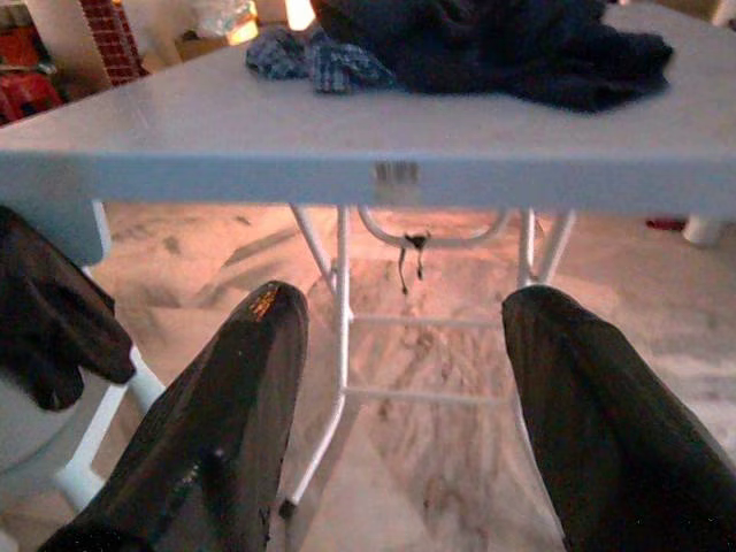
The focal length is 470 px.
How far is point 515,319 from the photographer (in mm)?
98

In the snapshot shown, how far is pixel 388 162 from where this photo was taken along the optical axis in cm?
30.6

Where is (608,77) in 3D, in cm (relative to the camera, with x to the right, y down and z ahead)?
(18.2, -14.7, 35.0)

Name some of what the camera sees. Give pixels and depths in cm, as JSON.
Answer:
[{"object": "dark clothes", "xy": [493, 47], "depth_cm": 37.3}, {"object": "white tabletop", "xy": [345, 161], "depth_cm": 31.0}]

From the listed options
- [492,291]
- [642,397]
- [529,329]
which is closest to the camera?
[642,397]

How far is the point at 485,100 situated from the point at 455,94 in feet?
0.101

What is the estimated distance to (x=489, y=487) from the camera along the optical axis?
0.859m

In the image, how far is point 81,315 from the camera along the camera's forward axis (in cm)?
63.7

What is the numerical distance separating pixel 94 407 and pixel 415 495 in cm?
56.9

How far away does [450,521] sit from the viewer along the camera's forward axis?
81.7cm

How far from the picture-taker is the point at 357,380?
108.0cm

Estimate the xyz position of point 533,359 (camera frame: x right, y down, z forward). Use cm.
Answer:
(3.1, 1.7, 8.8)

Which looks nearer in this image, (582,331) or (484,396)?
(582,331)

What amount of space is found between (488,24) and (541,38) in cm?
4.2

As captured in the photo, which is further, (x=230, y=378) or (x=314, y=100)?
(x=314, y=100)

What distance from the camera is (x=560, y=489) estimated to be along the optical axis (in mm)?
75

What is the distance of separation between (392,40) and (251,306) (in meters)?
0.380

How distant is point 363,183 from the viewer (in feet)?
1.041
